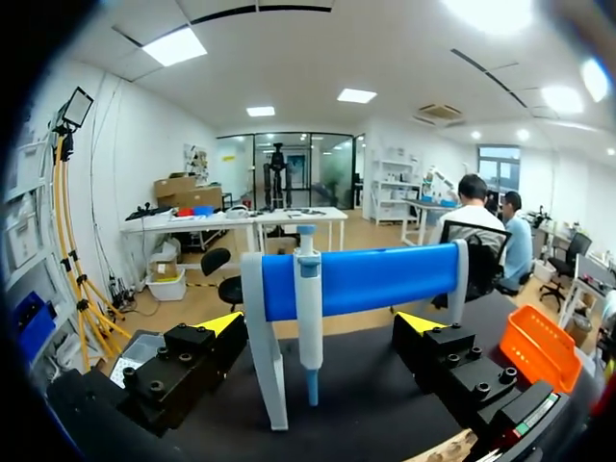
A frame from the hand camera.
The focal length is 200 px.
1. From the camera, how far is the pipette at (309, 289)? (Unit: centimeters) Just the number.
17.4
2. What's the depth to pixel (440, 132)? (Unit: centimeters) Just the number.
401.6
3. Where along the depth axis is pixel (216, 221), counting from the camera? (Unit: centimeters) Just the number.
155.0
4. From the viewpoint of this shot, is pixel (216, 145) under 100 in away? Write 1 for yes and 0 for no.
0
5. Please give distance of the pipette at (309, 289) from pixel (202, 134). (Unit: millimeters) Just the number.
5280
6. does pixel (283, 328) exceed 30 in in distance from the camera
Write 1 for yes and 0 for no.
1
